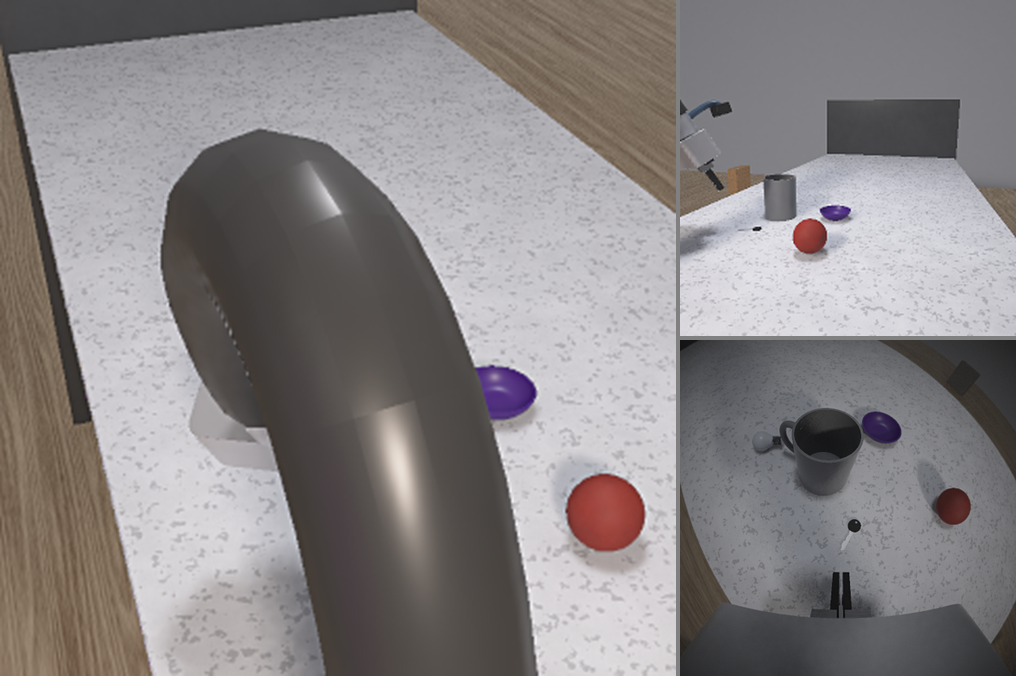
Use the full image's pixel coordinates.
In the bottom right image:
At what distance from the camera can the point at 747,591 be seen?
0.694ft

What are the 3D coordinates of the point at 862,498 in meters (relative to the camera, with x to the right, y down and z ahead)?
(0.023, -0.015, 0.282)

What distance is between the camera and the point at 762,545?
235 mm

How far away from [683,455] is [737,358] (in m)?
0.41

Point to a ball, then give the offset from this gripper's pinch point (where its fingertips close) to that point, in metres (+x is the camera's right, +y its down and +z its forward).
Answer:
(953, 506), offset (0.178, -0.066, 0.097)

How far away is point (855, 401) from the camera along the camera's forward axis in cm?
34.2

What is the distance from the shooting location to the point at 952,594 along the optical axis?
0.27 meters

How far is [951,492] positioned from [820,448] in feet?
0.76

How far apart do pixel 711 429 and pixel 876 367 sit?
19.06 inches

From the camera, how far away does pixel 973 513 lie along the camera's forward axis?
32.3cm

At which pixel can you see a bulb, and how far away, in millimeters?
(765,441), 249 millimeters

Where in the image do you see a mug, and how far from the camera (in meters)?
(826, 443), 0.265 meters

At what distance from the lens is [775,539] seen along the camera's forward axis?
24.1 centimetres

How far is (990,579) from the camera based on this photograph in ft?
0.96

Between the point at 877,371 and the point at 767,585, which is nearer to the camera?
the point at 767,585

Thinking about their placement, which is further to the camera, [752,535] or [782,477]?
[782,477]

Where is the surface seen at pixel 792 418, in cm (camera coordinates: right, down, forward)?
(-10.9, -17.8, 30.1)

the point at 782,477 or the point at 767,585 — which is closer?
the point at 767,585

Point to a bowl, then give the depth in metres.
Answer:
[881, 428], 0.327 metres

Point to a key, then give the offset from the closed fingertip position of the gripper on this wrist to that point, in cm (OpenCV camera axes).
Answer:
(852,529), offset (1.3, -2.9, 11.2)

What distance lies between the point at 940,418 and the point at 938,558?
1.204 feet

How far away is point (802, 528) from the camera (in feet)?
0.83
